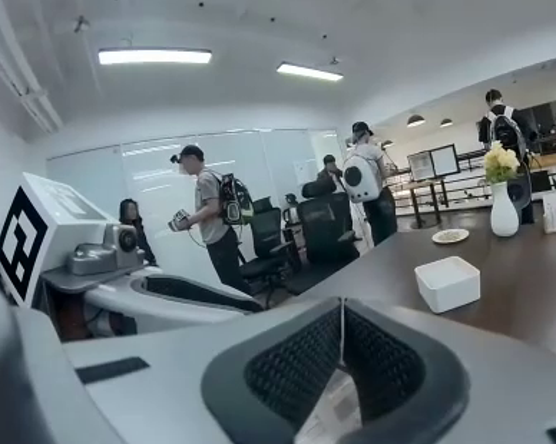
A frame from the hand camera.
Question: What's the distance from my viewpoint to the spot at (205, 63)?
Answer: It's about 3.06 meters away.

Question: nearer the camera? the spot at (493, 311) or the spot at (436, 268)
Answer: The spot at (493, 311) is closer.

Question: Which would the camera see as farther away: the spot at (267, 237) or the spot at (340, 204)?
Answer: The spot at (267, 237) sits farther back.

